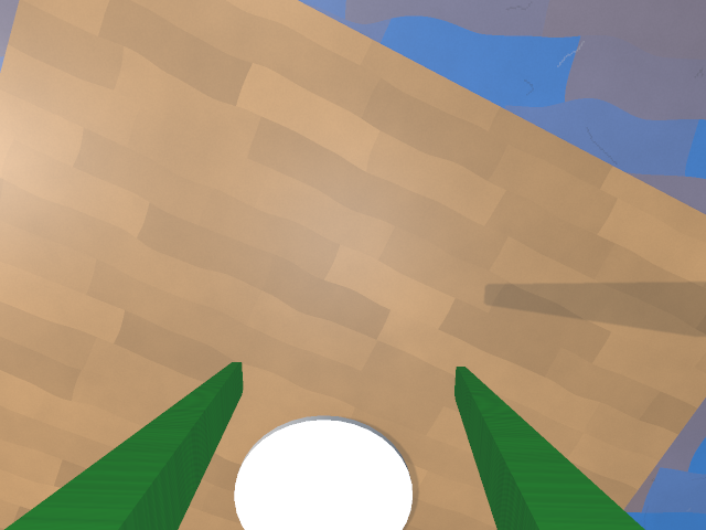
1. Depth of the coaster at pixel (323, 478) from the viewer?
I'd say 23.9 cm.
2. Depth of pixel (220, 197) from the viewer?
I'd say 20.5 cm.
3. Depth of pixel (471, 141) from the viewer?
I'd say 20.1 cm.
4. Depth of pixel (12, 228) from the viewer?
I'd say 20.6 cm.
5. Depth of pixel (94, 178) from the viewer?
I'd say 20.1 cm.
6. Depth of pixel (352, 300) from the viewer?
I'd say 21.9 cm.
